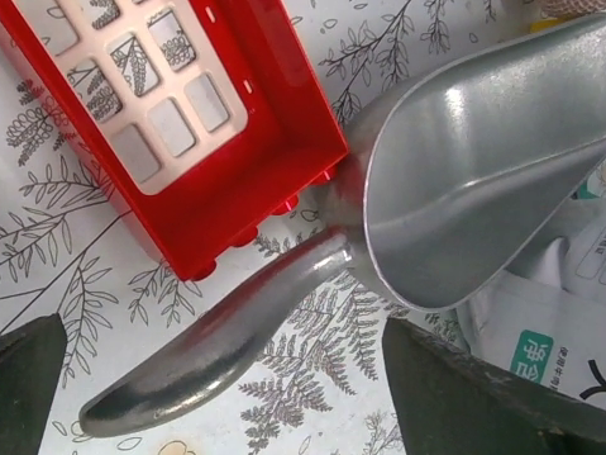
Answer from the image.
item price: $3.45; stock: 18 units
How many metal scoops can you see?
There is one metal scoop.
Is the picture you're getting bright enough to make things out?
Yes, the scene is well lit and the objects are easy to see.
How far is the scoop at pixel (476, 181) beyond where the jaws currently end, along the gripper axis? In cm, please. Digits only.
9.6
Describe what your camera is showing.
A shiny metal scoop and a red plastic basket with a pale slotted base lie on a white surface printed with leaves, with a white and green package at the right and two dark gripper fingers at the lower edges.
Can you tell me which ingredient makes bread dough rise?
Yeast.
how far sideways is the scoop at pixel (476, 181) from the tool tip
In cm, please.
right 10.9
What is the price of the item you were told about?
The item's price is $3.45.
